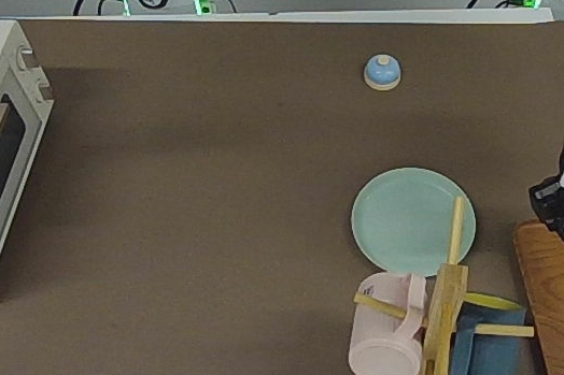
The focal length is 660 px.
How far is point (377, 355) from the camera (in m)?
0.689
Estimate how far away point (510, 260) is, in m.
0.963
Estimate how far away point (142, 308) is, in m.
0.913
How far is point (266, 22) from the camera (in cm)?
124.5
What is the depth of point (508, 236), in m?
0.986
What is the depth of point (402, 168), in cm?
104.3
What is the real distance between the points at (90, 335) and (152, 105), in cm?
39.9
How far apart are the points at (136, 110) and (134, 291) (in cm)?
33.1
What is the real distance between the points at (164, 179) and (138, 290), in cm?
18.8
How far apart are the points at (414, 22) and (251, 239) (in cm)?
53.1
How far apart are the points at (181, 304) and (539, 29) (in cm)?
79.9
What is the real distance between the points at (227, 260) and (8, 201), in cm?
32.7
